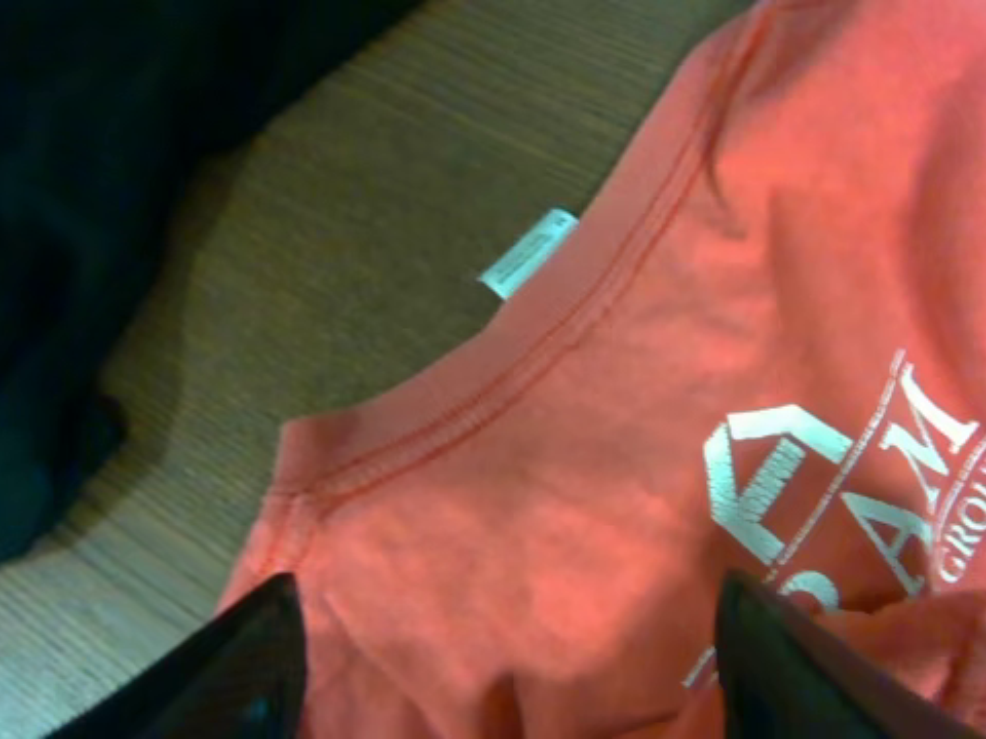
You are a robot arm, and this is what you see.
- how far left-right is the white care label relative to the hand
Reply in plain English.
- The left/right gap between the gripper fingers and the white care label measures 3 millimeters right.
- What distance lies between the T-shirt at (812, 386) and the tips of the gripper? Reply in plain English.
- Right now, the T-shirt at (812, 386) is 111 millimeters from the gripper tips.
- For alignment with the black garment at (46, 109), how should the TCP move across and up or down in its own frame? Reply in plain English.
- The in-plane displacement from the gripper axis to the black garment at (46, 109) amounts to 154 millimeters left and 53 millimeters up.
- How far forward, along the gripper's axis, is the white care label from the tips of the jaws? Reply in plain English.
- The along-axis distance from the fingertips to the white care label works out to 121 millimeters.
